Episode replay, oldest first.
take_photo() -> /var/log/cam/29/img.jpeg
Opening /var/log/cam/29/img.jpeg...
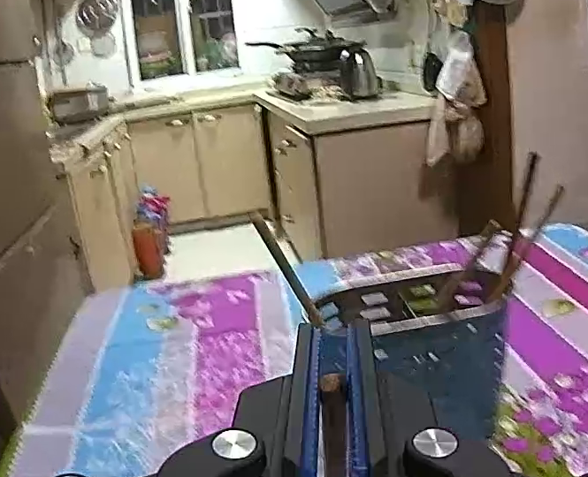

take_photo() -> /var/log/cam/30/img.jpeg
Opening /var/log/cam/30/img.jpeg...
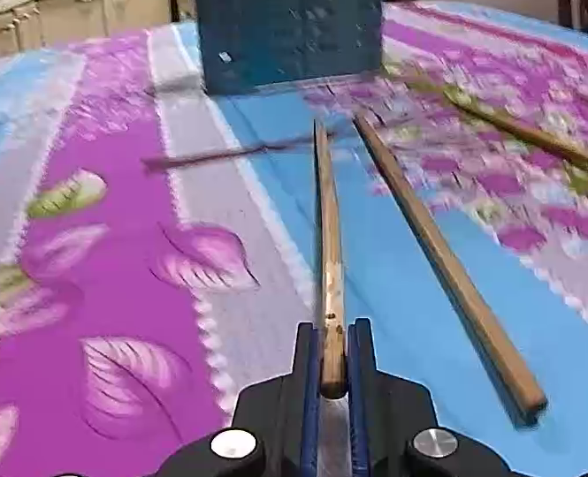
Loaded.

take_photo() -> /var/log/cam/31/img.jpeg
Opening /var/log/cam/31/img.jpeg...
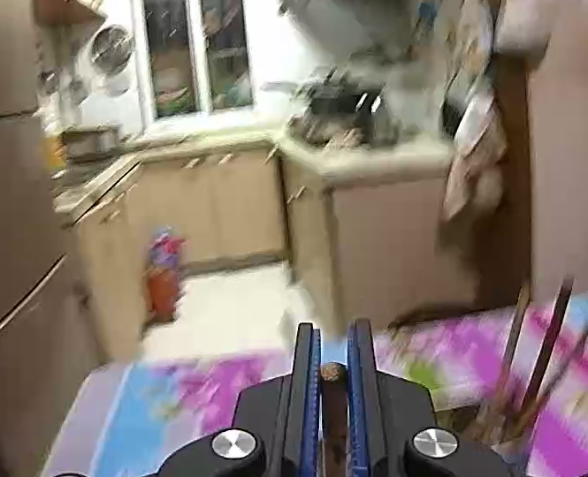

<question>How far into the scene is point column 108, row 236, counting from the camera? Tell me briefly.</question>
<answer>200.9 centimetres.</answer>
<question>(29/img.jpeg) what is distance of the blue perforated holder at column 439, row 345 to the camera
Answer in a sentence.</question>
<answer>That's 36.3 centimetres.</answer>
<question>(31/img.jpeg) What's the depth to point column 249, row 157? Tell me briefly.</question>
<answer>310.4 centimetres, roughly.</answer>
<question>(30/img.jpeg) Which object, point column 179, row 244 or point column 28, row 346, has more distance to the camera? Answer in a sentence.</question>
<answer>It's point column 179, row 244.</answer>
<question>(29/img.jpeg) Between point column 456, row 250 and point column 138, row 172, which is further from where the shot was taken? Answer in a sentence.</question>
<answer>It would be point column 138, row 172.</answer>
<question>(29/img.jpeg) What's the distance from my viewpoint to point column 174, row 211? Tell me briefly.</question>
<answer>Estimated at 323.5 centimetres.</answer>
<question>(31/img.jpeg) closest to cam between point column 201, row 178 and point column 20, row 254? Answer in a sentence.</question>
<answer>Pretty sure it's point column 20, row 254.</answer>
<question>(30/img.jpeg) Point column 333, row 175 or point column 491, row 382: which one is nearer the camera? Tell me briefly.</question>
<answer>point column 491, row 382</answer>
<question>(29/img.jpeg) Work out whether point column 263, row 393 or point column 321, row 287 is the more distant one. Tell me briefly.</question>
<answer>Point column 321, row 287, by depth.</answer>
